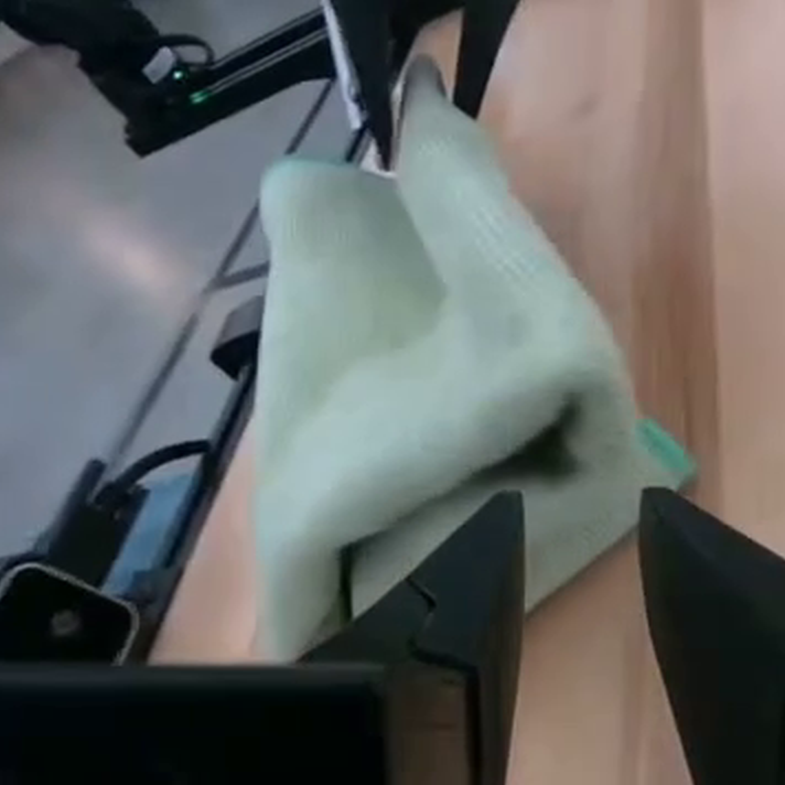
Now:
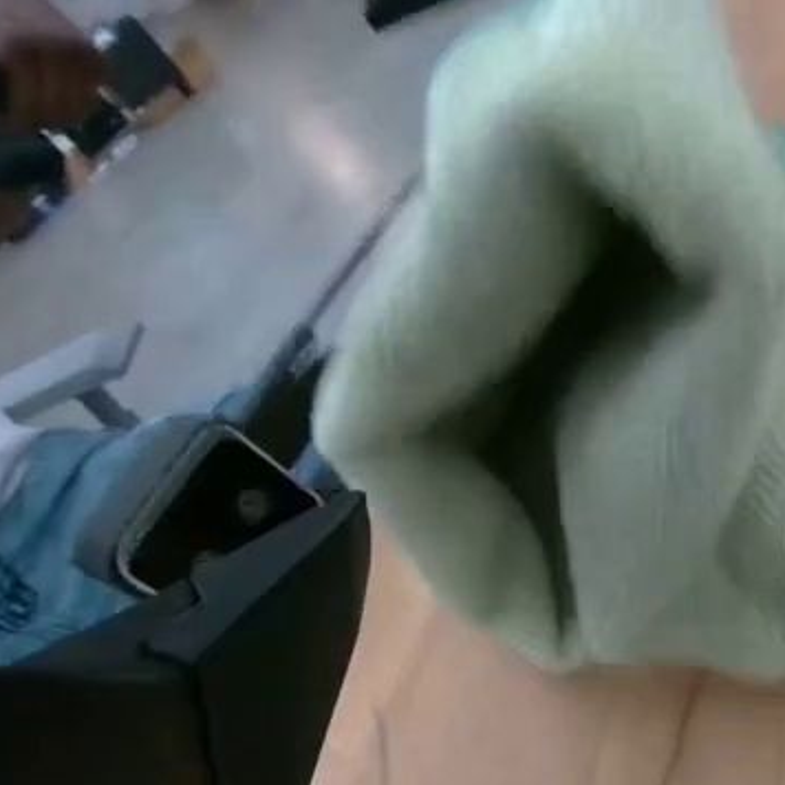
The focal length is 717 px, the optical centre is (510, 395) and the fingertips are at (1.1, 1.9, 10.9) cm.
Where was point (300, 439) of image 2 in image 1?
[107, 562]
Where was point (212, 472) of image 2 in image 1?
[17, 606]
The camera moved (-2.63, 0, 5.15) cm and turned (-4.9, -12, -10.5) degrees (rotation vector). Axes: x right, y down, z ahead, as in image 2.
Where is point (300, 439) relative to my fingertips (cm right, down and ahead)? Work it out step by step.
Match in image 1: (107, 562)
Lens distortion: small, but the shift is too small to rely on once the turn is undone
Estimated depth ~ 20.4 cm
Right of the camera = (x - centre x) * depth / focal length = (300 - 510) * 20.4 / 717 = -6.0 cm
Down from the camera = (y - centre y) * depth / focal length = (439 - 395) * 20.4 / 717 = 1.3 cm
Offset = (right, down, depth) - fingertips = (-6.0, 1.3, 20.4) - (1.1, 1.9, 10.9) = (-7.1, -0.6, 9.5) cm
Would closing now pinch that exact spot? no
